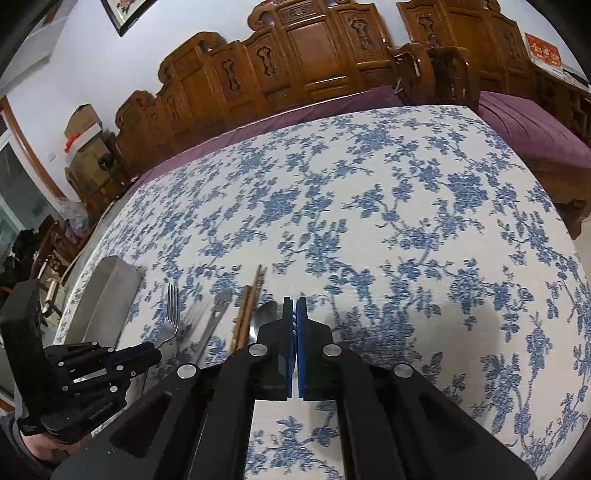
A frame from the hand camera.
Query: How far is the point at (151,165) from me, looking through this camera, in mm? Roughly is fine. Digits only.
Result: 1463
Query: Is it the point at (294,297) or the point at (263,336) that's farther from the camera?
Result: point at (294,297)
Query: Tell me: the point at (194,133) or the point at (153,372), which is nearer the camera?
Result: point at (153,372)
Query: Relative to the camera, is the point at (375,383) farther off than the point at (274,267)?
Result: Nope
